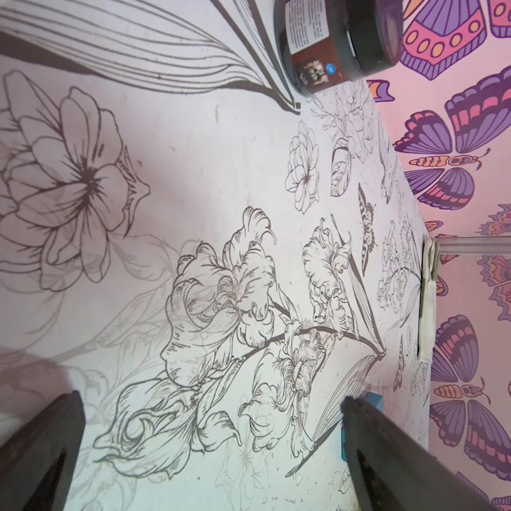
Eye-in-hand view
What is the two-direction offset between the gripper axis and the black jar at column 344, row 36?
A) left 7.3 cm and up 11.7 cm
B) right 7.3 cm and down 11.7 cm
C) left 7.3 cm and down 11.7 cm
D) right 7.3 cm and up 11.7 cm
D)
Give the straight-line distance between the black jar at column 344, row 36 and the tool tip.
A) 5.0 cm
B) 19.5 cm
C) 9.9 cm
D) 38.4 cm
B)
